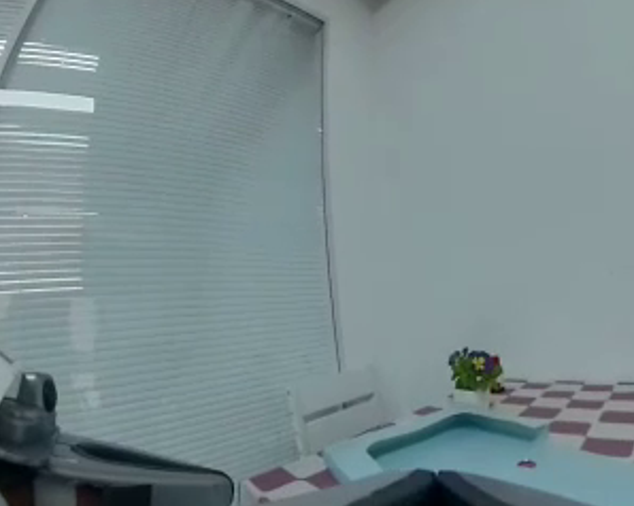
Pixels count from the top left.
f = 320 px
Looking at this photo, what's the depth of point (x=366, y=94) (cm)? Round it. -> 143 centimetres
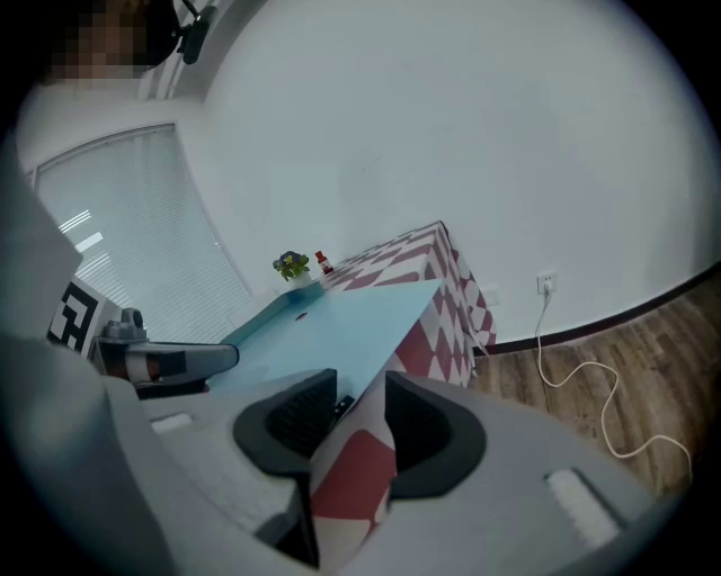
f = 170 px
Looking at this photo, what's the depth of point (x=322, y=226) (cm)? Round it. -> 81 centimetres
